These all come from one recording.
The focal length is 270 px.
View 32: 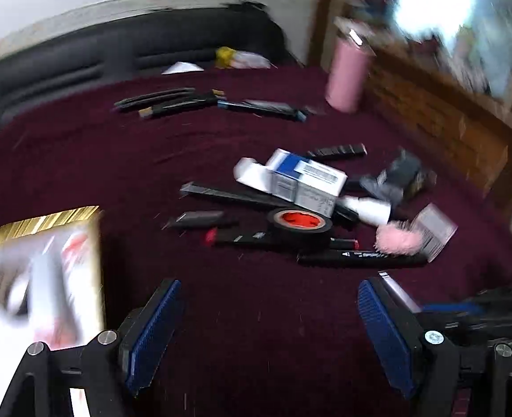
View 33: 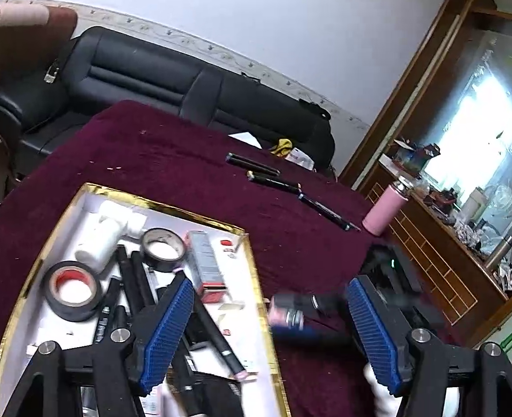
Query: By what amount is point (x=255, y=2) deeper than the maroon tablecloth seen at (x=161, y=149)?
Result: 807 mm.
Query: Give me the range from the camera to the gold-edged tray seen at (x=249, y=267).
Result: 322 mm.
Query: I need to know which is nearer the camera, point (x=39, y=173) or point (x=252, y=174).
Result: Point (x=39, y=173).
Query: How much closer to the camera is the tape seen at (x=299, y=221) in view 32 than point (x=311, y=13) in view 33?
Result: 1137 mm.
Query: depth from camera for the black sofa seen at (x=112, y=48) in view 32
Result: 1034 mm.
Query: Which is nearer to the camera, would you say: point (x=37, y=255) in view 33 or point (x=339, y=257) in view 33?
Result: Point (x=37, y=255) in view 33.
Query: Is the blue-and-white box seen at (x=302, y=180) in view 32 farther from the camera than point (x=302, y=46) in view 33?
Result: No.
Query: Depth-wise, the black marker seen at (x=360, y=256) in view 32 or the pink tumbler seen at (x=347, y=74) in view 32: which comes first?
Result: The black marker.
